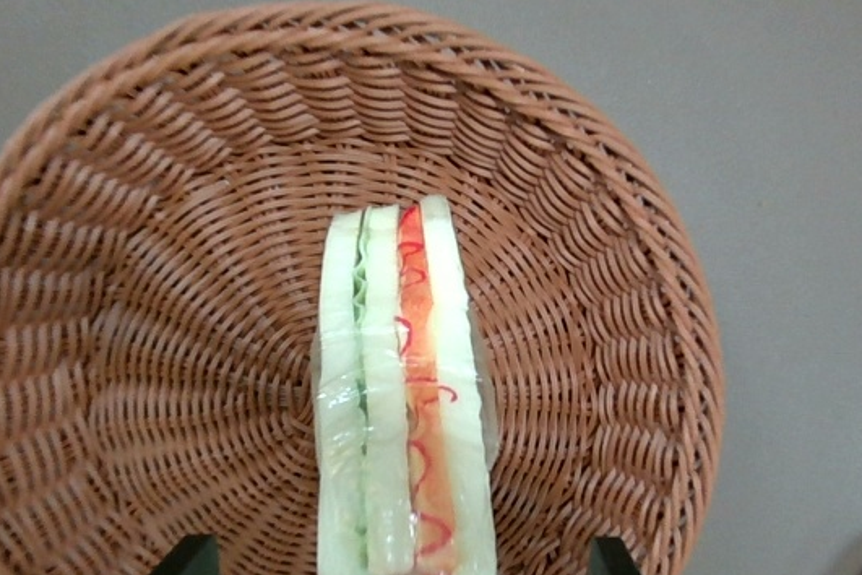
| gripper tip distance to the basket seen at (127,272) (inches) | 7 |
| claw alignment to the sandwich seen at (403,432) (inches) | 0 to the left / 1 up |
